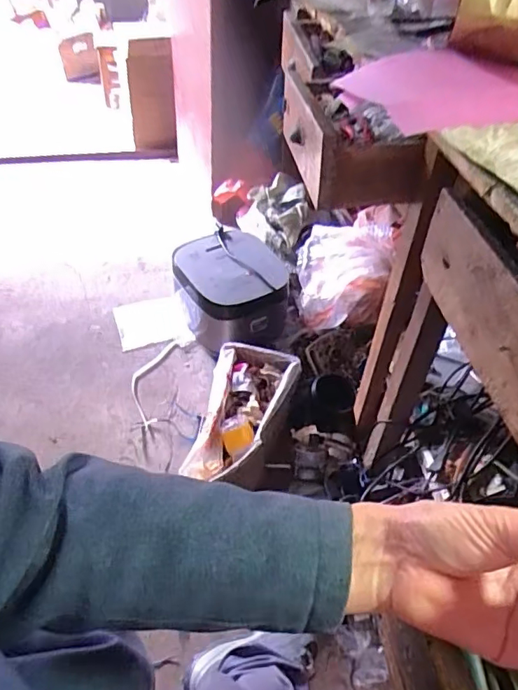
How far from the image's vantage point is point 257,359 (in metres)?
1.204

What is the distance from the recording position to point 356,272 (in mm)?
1278

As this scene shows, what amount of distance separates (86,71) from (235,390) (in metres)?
1.848

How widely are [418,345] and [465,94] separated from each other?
392 mm

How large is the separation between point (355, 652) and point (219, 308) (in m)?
0.771

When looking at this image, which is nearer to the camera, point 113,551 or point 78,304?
point 113,551

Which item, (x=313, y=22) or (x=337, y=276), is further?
(x=337, y=276)

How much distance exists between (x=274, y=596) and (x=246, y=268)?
106.0 centimetres

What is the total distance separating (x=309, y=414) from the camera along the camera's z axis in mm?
1229

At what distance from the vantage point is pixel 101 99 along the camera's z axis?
234.3 cm

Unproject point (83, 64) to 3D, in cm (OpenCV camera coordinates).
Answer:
(-75.9, -121.7, 224.7)

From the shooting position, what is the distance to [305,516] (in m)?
0.329

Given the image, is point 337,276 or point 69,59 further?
point 69,59

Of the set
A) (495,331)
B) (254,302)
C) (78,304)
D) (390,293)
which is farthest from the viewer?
(78,304)

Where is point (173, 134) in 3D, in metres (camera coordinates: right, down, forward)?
(-0.305, -0.753, 1.858)

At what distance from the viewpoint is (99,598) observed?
1.013ft

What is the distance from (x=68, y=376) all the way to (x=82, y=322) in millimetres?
201

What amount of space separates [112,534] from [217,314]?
965 mm

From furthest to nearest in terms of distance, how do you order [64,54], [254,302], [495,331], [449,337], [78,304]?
1. [64,54]
2. [78,304]
3. [254,302]
4. [449,337]
5. [495,331]

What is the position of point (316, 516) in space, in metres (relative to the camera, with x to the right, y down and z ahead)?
(0.037, 0.109, 0.329)

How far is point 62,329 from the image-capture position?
4.688ft

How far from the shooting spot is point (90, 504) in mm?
324

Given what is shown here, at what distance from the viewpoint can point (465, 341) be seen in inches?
24.03
